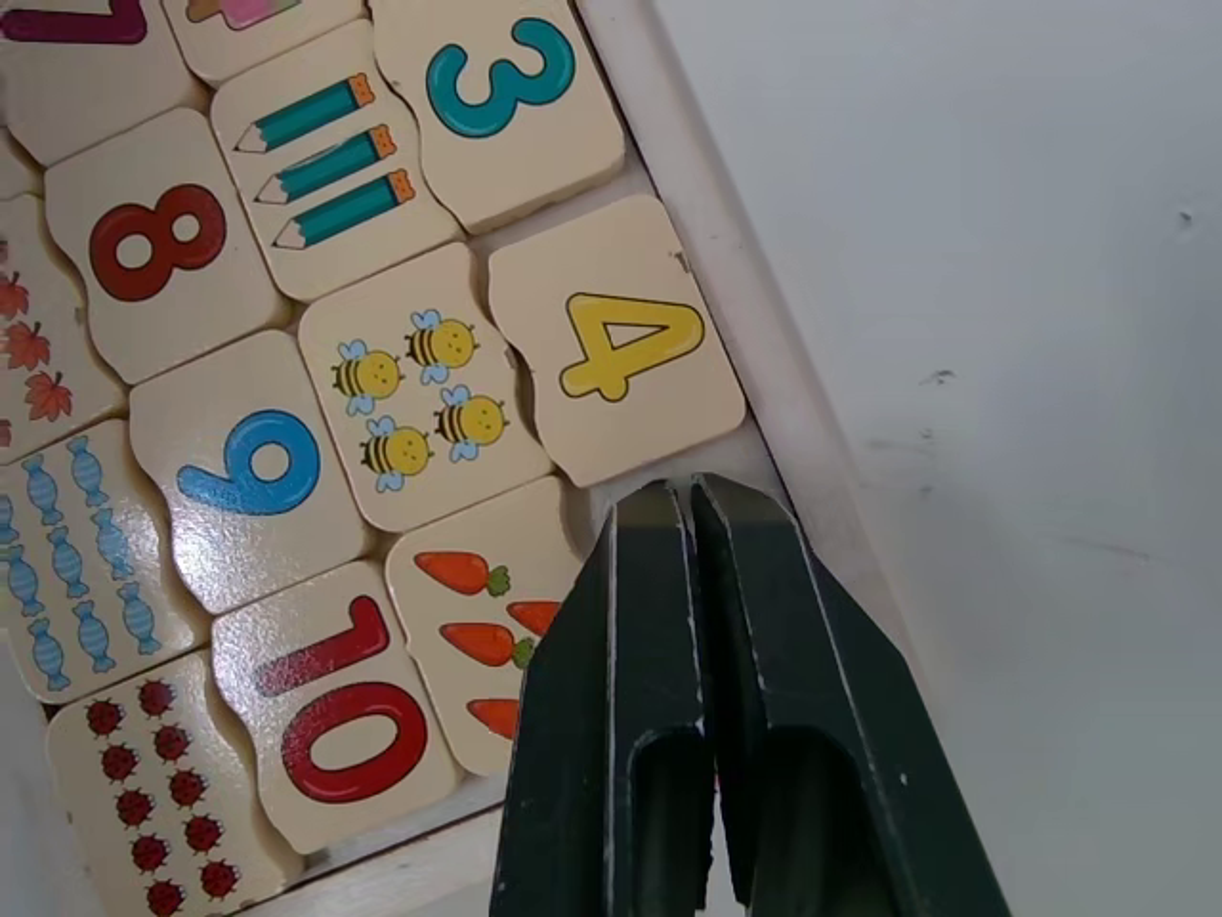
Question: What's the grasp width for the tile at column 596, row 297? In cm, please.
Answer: I'd say 2.6 centimeters.

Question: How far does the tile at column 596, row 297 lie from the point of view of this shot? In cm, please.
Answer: It's about 10.7 centimeters away.

